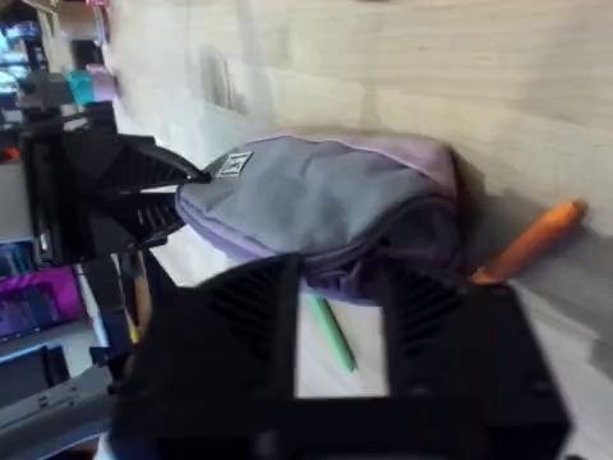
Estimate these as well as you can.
<question>How far is the bag @ [316, 203] from me, looking through this camera, in m?</question>
<answer>0.230m</answer>
<question>What is the depth value of pixel [47, 252], in m?</question>
<answer>0.354m</answer>
<question>how far between the bag @ [316, 203] and pixel [399, 28]
Report lengths in m.</question>
<answer>0.101m</answer>
<question>Pixel [28, 433] and pixel [360, 38]: which one is nearer to the camera?</question>
<answer>pixel [360, 38]</answer>
<question>What's the distance from my viewpoint to pixel [10, 311], in m?</question>
<answer>3.223m</answer>
<question>Checking: how far is pixel [469, 82] from my camera right now, in m?</question>
<answer>0.209m</answer>
